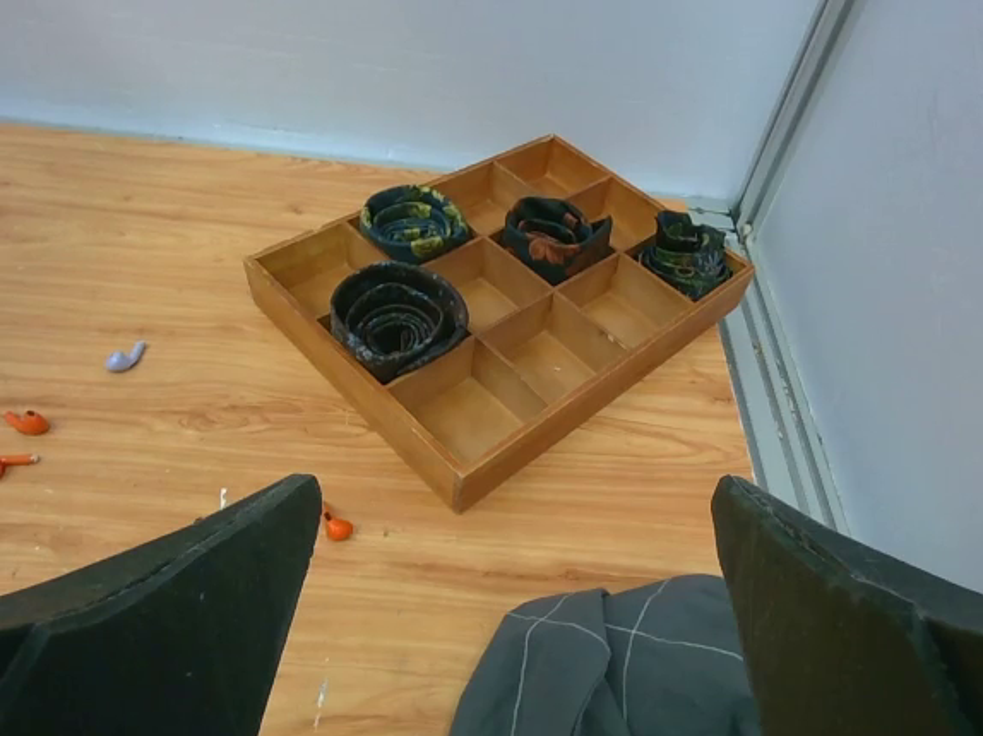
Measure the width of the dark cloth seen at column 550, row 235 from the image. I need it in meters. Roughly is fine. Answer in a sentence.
The width across the dark cloth seen at column 550, row 235 works out to 0.08 meters.
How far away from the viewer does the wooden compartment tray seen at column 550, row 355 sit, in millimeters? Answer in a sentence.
The depth of the wooden compartment tray seen at column 550, row 355 is 554 millimeters.
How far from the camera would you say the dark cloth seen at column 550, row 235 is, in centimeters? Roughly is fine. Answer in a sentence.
From the viewpoint of this photo, the dark cloth seen at column 550, row 235 is 59 centimeters away.
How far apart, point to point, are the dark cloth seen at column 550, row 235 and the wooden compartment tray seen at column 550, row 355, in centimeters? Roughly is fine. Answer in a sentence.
Taking depth into account, the dark cloth seen at column 550, row 235 and the wooden compartment tray seen at column 550, row 355 are 11 centimeters apart.
